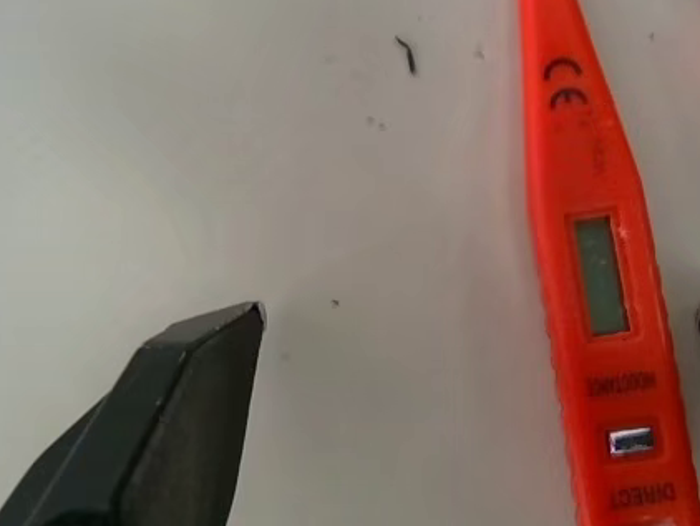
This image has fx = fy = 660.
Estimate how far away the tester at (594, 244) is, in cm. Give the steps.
True span ≈ 1.7 cm
Opposite edges: (536, 255), (651, 235)
Apparent span = √((651 - 536)² + (255 - 235)²) = 117 px
Distance from the camera = focal length · true span / apparent span = 660 · 1.7 / 117 = 9.6 cm
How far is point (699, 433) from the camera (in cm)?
9.9
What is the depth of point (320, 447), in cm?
10.0
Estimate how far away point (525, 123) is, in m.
0.103
